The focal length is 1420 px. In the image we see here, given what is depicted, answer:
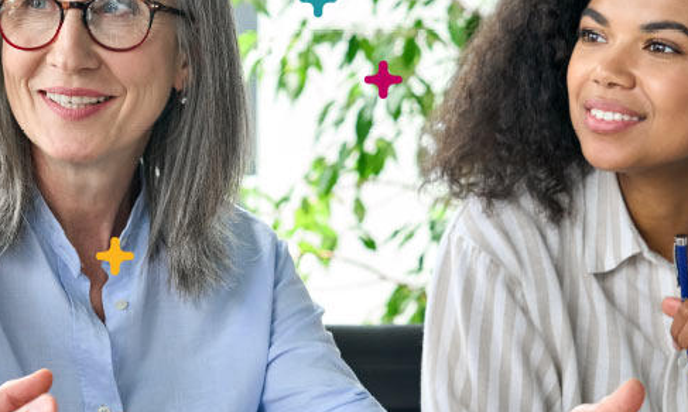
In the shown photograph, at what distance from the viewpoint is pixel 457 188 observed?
2077mm

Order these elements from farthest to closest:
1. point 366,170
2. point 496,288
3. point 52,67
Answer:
point 366,170, point 496,288, point 52,67

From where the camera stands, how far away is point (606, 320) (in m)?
1.97

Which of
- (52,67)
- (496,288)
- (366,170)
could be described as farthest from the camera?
(366,170)

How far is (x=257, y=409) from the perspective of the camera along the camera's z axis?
1.74 m

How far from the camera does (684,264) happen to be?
1985 mm

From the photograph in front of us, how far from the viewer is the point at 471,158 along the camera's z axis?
2.11 m

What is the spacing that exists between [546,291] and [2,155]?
76 centimetres

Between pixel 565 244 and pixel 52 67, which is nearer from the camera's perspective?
pixel 52 67

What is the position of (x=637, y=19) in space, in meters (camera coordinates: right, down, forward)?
(0.40, -0.26, 2.00)

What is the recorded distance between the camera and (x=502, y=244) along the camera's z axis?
6.42 feet

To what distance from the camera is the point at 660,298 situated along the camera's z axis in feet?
6.64

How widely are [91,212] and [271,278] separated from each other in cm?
24

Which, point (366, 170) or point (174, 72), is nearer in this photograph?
point (174, 72)

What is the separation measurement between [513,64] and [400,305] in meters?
1.17

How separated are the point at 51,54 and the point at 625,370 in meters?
0.88

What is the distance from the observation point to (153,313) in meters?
1.68

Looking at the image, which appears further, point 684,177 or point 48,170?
point 684,177

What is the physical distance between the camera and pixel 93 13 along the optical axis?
5.37ft

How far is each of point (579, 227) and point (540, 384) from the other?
0.25 meters

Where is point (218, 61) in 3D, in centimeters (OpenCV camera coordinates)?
(-16, -18, 176)

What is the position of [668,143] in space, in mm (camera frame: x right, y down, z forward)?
(445, -86, 1991)

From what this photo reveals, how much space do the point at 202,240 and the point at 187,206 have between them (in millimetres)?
54
